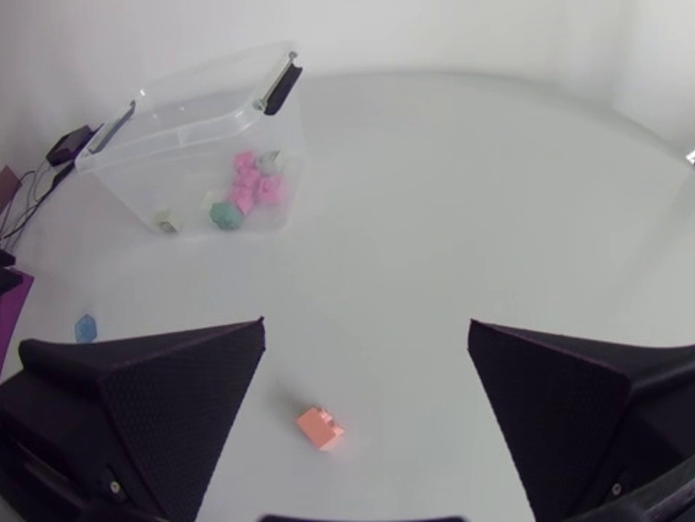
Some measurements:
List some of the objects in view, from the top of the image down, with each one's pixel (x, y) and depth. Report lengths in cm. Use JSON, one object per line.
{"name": "clear plastic bin", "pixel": [219, 145], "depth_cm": 26.6}
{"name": "white toy piece", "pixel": [268, 163], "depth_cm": 32.6}
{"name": "pink toy block", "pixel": [248, 177], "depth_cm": 32.0}
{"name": "pink toy block", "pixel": [270, 192], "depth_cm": 35.1}
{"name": "pink toy block", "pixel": [243, 199], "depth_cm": 35.0}
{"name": "teal green toy piece", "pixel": [225, 215], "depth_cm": 37.7}
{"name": "white toy piece", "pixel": [167, 221], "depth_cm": 39.5}
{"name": "pink toy block", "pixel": [317, 425], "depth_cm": 23.0}

